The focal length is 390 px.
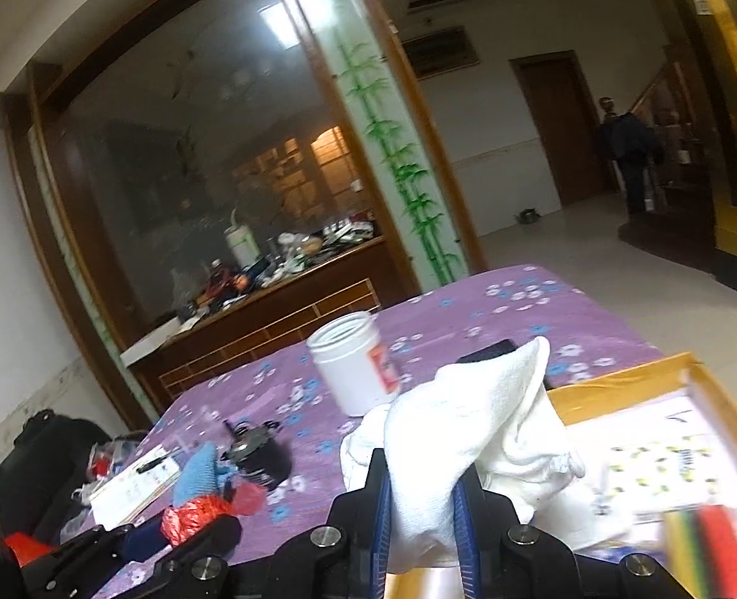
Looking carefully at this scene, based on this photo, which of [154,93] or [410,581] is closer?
[410,581]

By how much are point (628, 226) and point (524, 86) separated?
2452 millimetres

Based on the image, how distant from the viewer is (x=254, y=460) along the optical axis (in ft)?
1.288

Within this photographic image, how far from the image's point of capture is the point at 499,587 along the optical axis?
0.057 m

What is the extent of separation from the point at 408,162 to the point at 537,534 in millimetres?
1463

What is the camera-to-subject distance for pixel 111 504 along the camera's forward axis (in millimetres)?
501

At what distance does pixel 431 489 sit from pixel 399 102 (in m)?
1.485

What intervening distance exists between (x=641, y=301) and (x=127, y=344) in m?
2.623

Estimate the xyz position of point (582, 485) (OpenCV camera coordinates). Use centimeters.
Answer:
(12.5, 10.7, 18.7)

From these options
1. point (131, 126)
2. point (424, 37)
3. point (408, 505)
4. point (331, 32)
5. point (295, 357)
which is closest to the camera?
point (408, 505)

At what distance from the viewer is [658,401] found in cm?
25.0

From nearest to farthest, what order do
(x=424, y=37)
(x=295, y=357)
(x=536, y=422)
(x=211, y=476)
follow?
1. (x=536, y=422)
2. (x=211, y=476)
3. (x=295, y=357)
4. (x=424, y=37)

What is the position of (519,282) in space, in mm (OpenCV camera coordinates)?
(267, -35, 667)

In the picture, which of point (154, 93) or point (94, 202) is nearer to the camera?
point (154, 93)

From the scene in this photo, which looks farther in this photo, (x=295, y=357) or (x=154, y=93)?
(x=154, y=93)

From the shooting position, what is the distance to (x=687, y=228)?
6.500ft

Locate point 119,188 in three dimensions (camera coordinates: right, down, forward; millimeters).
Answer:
(-1135, -542, 1480)

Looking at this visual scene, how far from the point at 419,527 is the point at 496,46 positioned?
17.199ft

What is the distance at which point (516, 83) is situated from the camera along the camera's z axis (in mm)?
4086

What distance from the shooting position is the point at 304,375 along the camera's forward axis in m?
0.674

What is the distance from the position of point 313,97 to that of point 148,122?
0.737 metres

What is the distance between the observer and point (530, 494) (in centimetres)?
11.4

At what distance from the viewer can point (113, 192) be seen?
4.879ft
